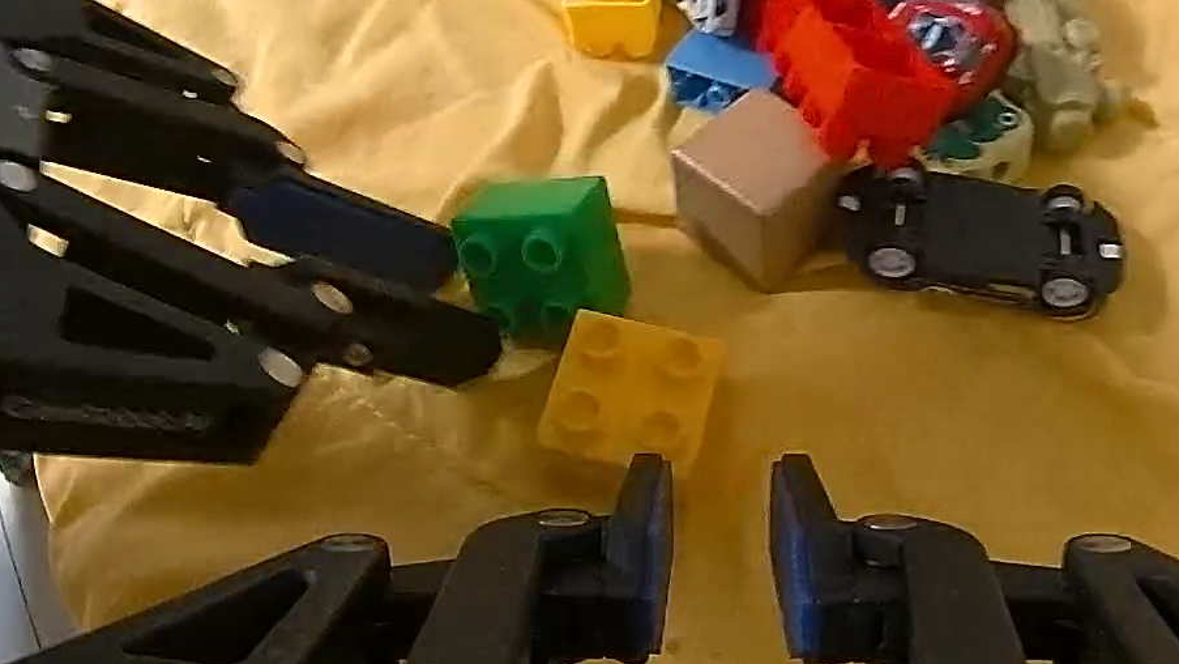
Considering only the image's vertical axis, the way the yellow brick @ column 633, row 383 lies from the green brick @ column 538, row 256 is down.
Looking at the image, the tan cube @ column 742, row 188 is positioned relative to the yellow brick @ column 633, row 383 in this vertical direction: up.
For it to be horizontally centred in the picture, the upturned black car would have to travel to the left.
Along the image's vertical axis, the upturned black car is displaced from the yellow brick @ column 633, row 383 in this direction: up.
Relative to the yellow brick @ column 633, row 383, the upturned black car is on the right in the image.
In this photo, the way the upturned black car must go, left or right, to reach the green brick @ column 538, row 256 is left.
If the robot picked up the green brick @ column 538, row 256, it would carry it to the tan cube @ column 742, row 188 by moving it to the right in the frame.
